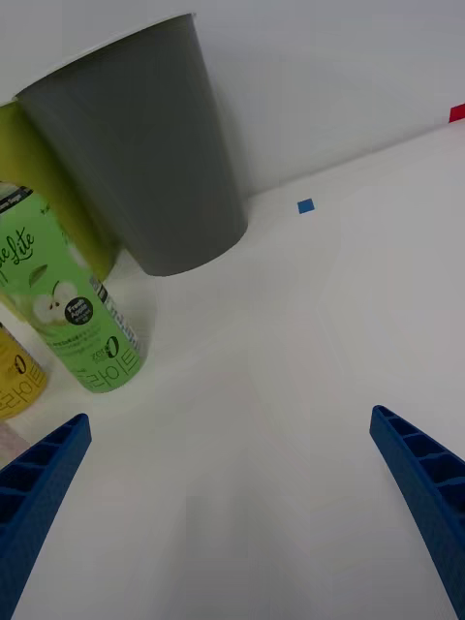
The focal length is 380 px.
Query: What's the depth to the gray bin seen at <145, 145>? Round it.
Result: 37 centimeters
Query: Give an estimate of the distance between point <444, 236> and point <34, 503>. Round it.
Result: 34 centimeters
Query: is point <307, 211> behind point <416, 197> depth-wise
Write 1 for yes and 0 for no.
Result: 1
Query: What's the length of the vector from the gray bin seen at <145, 145> to point <196, 232>? Round it.
Result: 10 centimeters
Query: Judging by depth only, is point <196, 232> nearer to the viewer than point <353, 490>? Write 1 for yes and 0 for no.
Result: 0
Query: Would point <444, 236> be more than 14 centimeters from the camera in this shot? Write 1 for yes and 0 for no.
Result: 1
Query: From this vantage point, how far off is point <34, 503>? Round it.
Result: 10 centimeters
